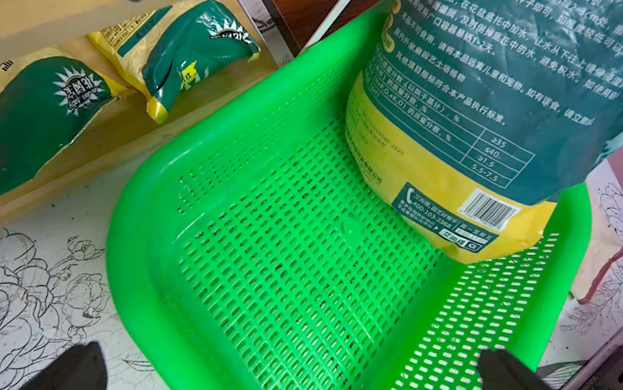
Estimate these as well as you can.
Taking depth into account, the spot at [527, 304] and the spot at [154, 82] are 32.2 cm apart.
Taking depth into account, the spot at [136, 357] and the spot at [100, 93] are 17.2 cm apart.
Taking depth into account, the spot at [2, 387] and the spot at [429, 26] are 34.0 cm apart.
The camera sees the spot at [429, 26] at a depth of 25.2 cm.
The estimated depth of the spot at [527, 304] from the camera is 33.4 cm.
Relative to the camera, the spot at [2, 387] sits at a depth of 24.7 cm.
